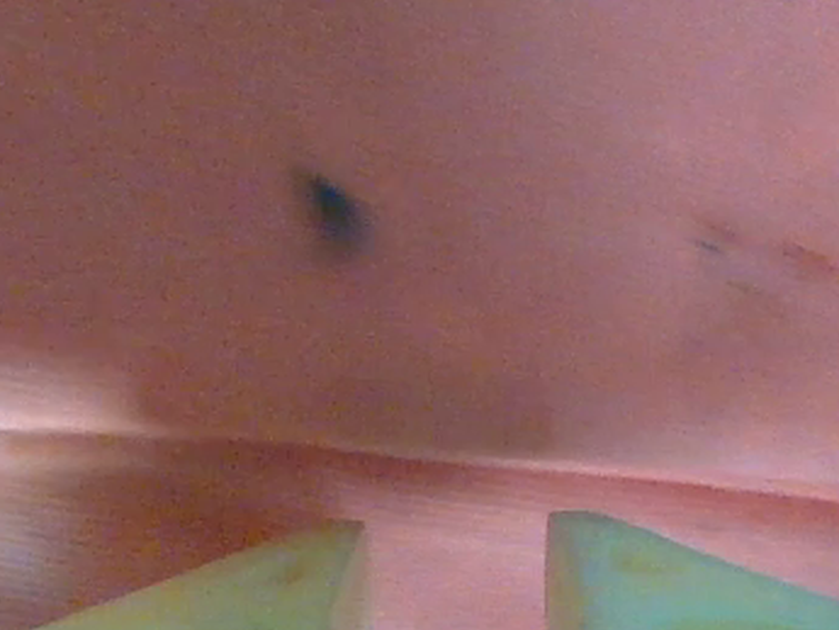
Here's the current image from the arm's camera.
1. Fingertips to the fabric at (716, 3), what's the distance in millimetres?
68 millimetres
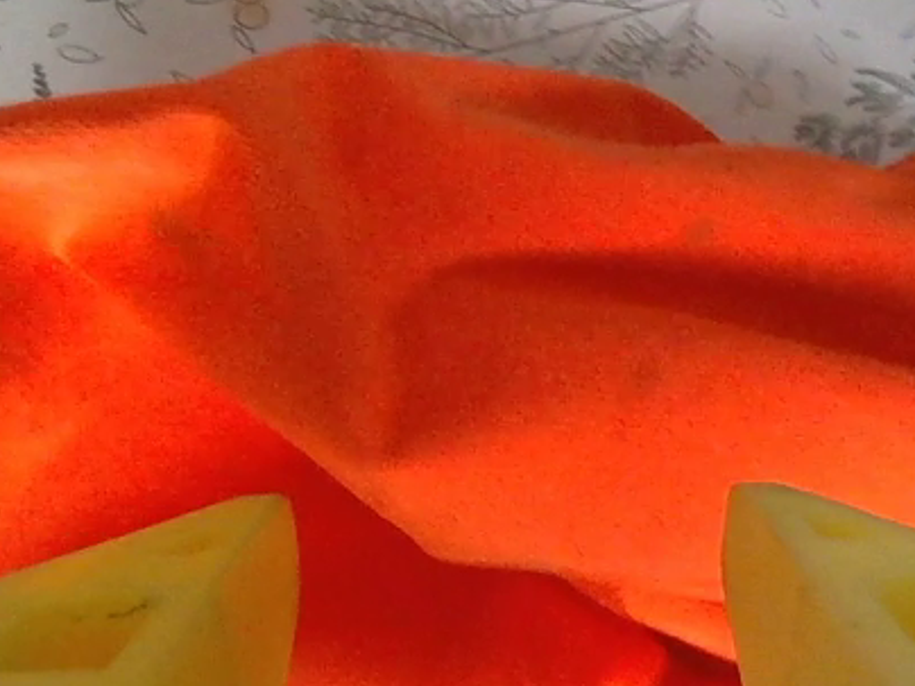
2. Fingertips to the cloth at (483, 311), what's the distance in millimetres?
67 millimetres
